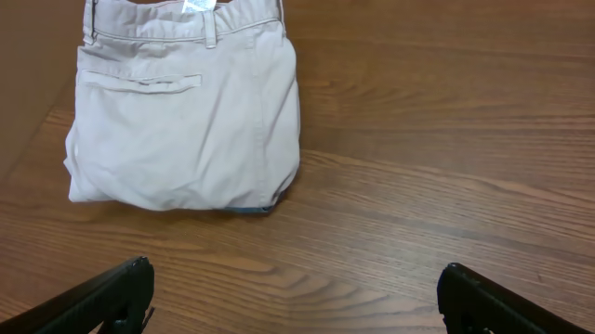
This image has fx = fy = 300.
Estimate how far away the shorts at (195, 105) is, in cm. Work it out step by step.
Real size ≈ 24.6 cm
Opposite edges: (75, 105), (298, 105)
Size in pixels = 298 - 75 = 223 px
Depth = focal length · real size / size in pixels = 300 · 24.6 / 223 = 33.1 cm
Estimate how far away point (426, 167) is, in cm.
38.9
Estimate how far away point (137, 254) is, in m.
0.39
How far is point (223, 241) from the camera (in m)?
0.38
